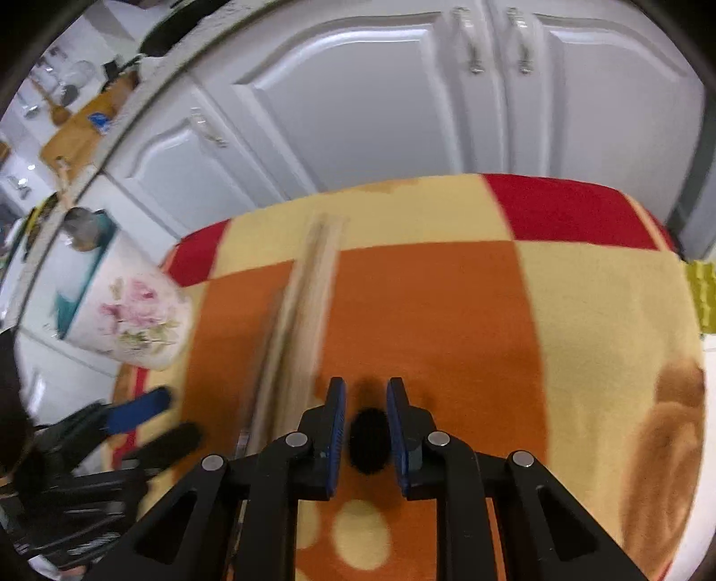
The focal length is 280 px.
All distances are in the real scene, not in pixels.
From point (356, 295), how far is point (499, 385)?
0.326 ft

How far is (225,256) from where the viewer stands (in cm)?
25.3

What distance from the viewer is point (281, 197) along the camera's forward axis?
53.8 centimetres

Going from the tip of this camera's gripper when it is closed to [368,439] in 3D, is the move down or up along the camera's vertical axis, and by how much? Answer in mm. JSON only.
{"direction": "down", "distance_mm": 26}

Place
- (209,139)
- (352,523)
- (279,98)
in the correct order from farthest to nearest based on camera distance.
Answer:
(209,139)
(279,98)
(352,523)

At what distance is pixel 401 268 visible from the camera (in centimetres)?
16.8

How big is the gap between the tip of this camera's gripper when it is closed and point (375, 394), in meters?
0.01

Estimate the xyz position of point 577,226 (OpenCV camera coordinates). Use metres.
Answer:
(0.143, -0.060, 0.134)

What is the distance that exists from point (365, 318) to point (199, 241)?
0.27m

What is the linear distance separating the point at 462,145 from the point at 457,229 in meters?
0.31

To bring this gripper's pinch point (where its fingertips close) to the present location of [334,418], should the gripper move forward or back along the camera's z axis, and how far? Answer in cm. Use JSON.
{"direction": "back", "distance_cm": 3.9}

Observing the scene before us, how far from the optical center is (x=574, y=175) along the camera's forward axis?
13.14 inches

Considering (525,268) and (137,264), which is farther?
(137,264)

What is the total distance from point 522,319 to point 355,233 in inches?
5.00

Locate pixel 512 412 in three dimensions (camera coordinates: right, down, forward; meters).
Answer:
(0.072, 0.045, 0.112)

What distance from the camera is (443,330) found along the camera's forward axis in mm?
142

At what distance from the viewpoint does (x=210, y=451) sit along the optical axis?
0.16m

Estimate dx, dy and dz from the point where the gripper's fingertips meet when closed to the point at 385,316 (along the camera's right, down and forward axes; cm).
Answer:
(1.3, -3.7, 2.9)

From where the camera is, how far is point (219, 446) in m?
0.16

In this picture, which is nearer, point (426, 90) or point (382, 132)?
point (426, 90)

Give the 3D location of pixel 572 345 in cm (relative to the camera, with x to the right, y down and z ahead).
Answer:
(10.9, 1.4, 11.1)

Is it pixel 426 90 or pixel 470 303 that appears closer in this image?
pixel 470 303

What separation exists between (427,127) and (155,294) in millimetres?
422

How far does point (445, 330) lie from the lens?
0.14m

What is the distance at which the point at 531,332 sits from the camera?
0.12 m

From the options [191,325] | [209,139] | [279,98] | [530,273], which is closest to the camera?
[530,273]

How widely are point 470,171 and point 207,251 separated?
429 millimetres
